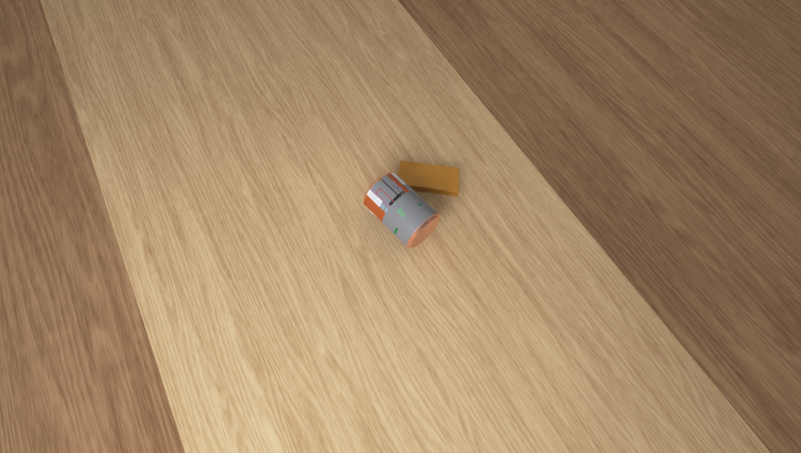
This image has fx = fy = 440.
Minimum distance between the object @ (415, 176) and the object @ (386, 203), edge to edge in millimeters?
12
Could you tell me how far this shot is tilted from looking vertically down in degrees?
30
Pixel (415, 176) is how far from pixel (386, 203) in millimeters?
118
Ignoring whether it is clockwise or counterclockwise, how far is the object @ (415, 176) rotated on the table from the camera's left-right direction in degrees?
4
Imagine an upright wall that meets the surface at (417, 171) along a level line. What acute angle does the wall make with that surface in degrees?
90
